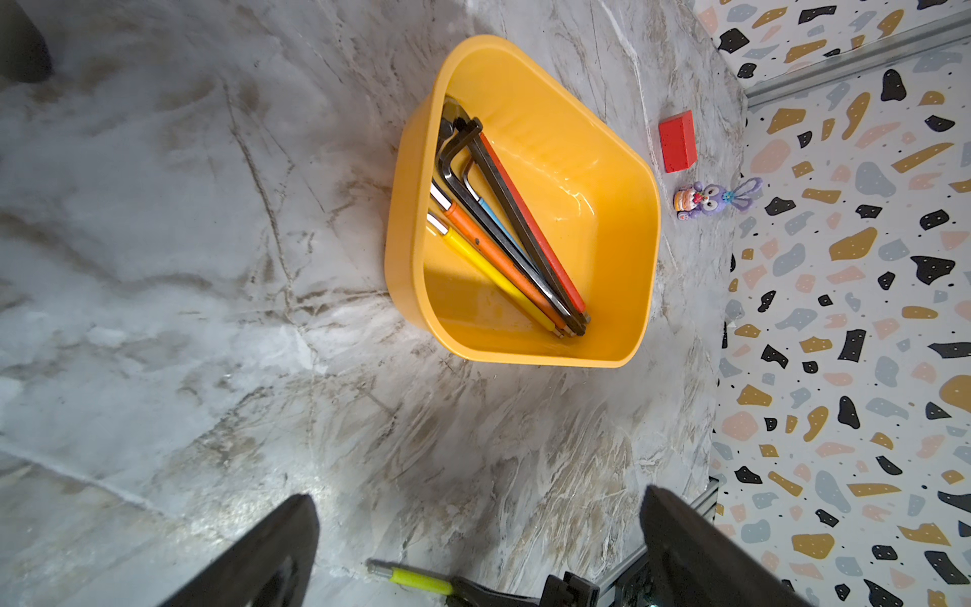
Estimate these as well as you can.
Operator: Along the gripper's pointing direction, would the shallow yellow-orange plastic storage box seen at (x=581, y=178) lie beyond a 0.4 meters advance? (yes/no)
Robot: No
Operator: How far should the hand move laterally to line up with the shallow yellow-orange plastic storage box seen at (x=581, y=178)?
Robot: Right by 3.6 inches
